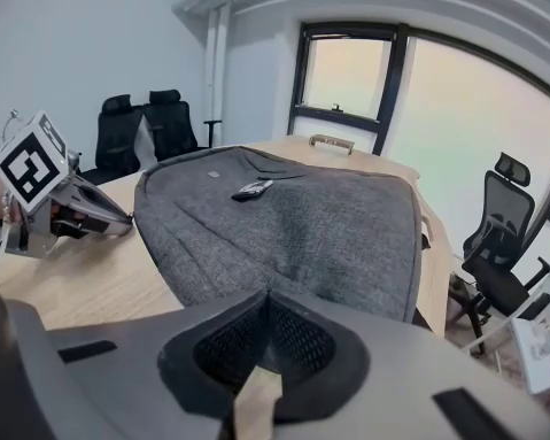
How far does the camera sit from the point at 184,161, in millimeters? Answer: Approximately 327 millimeters.
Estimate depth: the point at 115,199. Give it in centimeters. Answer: Approximately 28.7 centimeters.
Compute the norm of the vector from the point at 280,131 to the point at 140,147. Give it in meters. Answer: Approximately 1.350 meters.
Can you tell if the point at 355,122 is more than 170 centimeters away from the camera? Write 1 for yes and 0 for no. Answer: 0
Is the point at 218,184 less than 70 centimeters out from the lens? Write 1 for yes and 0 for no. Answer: 1
